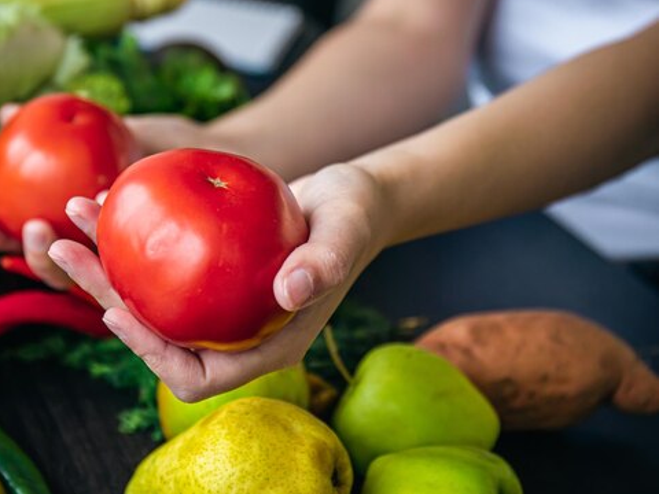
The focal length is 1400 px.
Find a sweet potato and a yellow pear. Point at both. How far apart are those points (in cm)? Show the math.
Sweet potato: pixel (544, 365), depth ≈ 71.3 cm
Yellow pear: pixel (256, 387), depth ≈ 65.9 cm
Difference in the image plane ≈ 14.8 cm
Depth difference = 71.3 - 65.9 = 5.4 cm
Distance = √(difference in the image plane² + depth difference²) = √(14.8² + 5.4²) = 15.8 cm
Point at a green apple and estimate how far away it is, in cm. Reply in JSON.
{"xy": [411, 405], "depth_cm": 65.4}
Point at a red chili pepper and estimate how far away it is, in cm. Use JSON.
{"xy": [14, 317], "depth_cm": 73.3}
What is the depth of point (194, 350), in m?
0.613
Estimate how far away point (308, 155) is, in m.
0.860
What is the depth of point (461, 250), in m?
0.871
